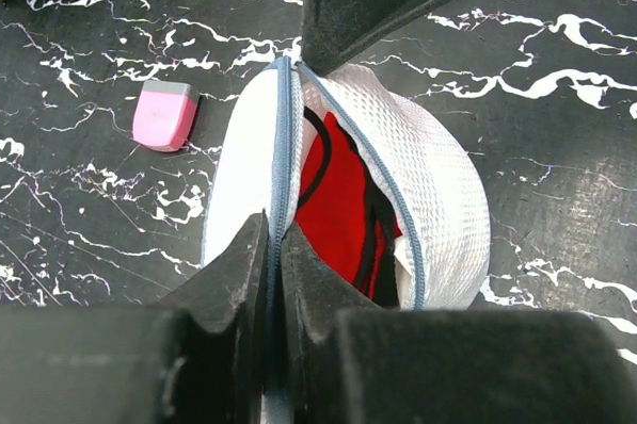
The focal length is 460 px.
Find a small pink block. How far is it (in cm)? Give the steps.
Position in the image: (168, 99)
Edges: (156, 149), (172, 82)
Span in pixels = sqrt((172 - 156)^2 + (149 - 82)^2) = 69 px
Physical span ≈ 5.4 cm
Distance from the camera = focal length * physical span / span in pixels = 460 * 5.4 / 69 = 36.0 cm
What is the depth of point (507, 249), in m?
0.280
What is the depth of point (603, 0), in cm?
30.0
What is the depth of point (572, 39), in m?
0.300
